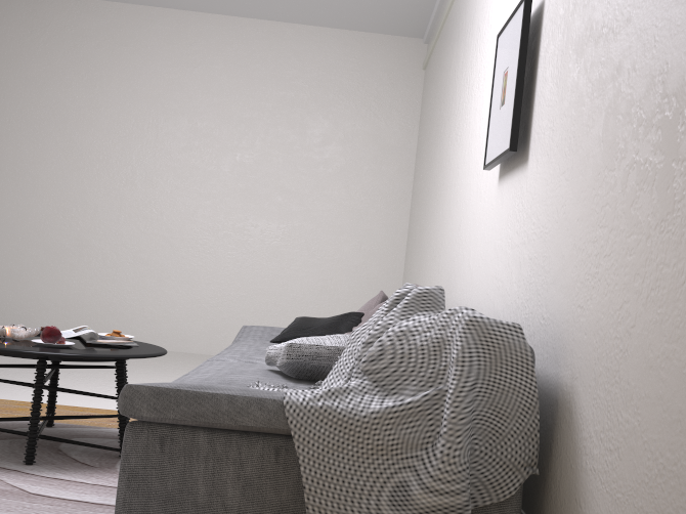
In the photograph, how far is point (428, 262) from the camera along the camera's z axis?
20.9 feet

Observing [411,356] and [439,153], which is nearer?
[411,356]

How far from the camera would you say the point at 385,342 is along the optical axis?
2502mm

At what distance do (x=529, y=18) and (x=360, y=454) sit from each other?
175 cm

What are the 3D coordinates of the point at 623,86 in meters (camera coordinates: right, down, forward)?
(0.68, -0.41, 2.16)

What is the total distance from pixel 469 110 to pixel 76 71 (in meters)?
4.94

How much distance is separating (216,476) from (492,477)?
73 centimetres

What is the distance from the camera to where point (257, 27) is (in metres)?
8.68

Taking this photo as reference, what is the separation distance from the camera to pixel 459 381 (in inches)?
91.3

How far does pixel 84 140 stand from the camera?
340 inches

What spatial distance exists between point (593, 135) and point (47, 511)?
1985 mm

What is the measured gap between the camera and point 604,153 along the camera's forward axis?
2.26m

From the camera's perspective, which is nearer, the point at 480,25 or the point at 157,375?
the point at 480,25

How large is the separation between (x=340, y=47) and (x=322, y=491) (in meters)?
6.88

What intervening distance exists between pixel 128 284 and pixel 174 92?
1854 mm

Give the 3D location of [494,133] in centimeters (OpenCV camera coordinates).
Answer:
(61, -50, 364)

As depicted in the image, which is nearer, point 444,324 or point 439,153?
point 444,324

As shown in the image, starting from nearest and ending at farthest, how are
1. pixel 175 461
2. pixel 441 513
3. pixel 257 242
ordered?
1. pixel 441 513
2. pixel 175 461
3. pixel 257 242

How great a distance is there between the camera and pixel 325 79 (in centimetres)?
868

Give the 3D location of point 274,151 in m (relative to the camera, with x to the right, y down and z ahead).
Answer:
(-0.64, -1.01, 8.65)

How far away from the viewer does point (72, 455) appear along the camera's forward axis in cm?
367

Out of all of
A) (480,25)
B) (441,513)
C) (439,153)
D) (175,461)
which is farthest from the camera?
(439,153)

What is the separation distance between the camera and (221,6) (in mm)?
8410
